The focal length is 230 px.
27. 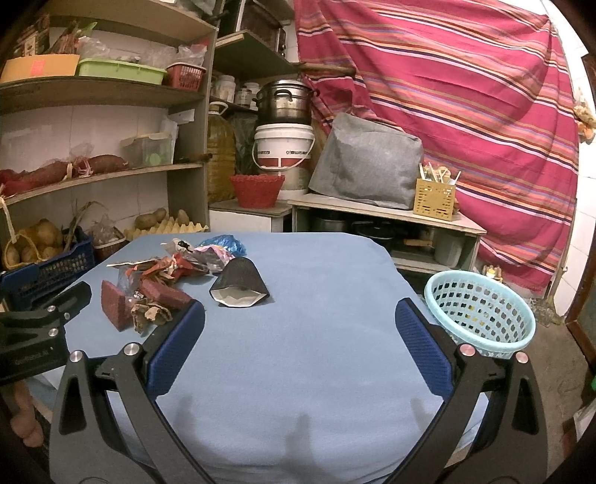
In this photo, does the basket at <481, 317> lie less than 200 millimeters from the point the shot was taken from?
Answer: No.
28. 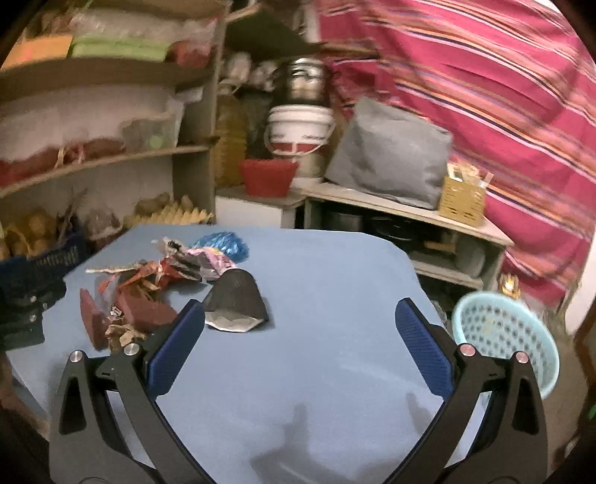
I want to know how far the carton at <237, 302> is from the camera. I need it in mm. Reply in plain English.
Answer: Looking through the camera, the carton at <237, 302> is about 267 millimeters away.
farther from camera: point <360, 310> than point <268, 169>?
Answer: No.
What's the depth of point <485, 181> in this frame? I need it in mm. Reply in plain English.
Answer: The camera sees point <485, 181> at a depth of 569 millimeters.
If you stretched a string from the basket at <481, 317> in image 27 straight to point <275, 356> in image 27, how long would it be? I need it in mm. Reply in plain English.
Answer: Straight-line distance, the basket at <481, 317> in image 27 to point <275, 356> in image 27: 470 millimeters.
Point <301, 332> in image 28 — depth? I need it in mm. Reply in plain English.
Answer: The camera is separated from point <301, 332> in image 28 by 280 millimeters.
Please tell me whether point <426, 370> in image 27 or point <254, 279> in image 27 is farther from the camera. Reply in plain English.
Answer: From the camera's viewpoint, the farther of point <426, 370> in image 27 and point <254, 279> in image 27 is point <254, 279> in image 27.
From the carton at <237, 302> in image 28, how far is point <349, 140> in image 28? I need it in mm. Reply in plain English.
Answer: The distance of the carton at <237, 302> in image 28 from point <349, 140> in image 28 is about 811 millimeters.
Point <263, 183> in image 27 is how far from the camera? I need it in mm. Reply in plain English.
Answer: The z-distance from the camera to point <263, 183> in image 27 is 851 millimeters.
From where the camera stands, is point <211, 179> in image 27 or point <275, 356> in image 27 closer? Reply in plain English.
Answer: Between point <211, 179> in image 27 and point <275, 356> in image 27, the one closer to the camera is point <275, 356> in image 27.
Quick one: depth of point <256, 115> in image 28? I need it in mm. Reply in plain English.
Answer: Seen from the camera, point <256, 115> in image 28 lies at a depth of 1041 millimeters.
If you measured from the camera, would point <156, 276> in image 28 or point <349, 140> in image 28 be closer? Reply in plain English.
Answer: Of point <156, 276> in image 28 and point <349, 140> in image 28, nearest the camera position is point <156, 276> in image 28.
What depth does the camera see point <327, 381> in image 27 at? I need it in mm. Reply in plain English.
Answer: The estimated depth of point <327, 381> in image 27 from the camera is 213 millimeters.
